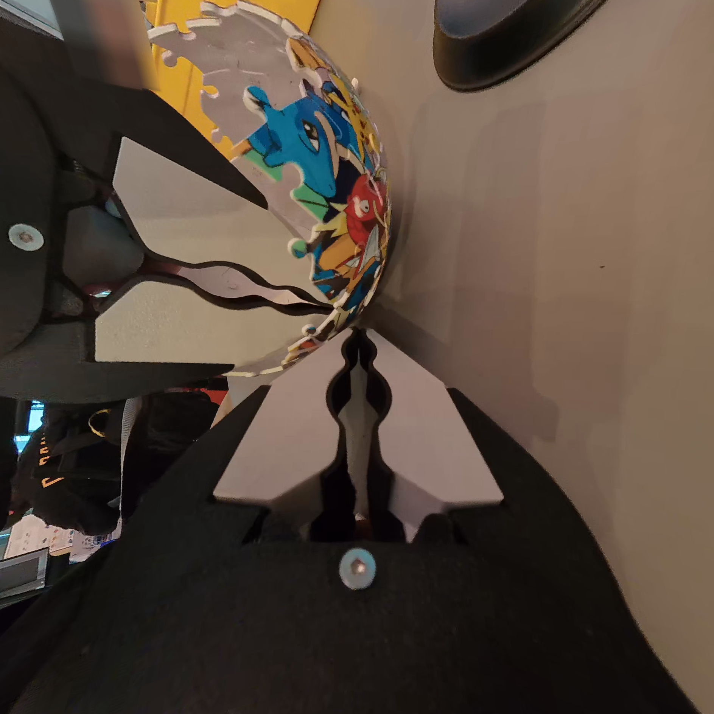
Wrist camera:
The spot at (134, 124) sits 8.1 centimetres from the camera.
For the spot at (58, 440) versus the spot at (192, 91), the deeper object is the spot at (58, 440).
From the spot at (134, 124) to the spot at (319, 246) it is 5.6 centimetres.
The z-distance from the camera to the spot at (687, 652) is 6.6 centimetres.
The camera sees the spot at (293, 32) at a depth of 8.7 centimetres.
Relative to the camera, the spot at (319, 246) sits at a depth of 9.2 centimetres.
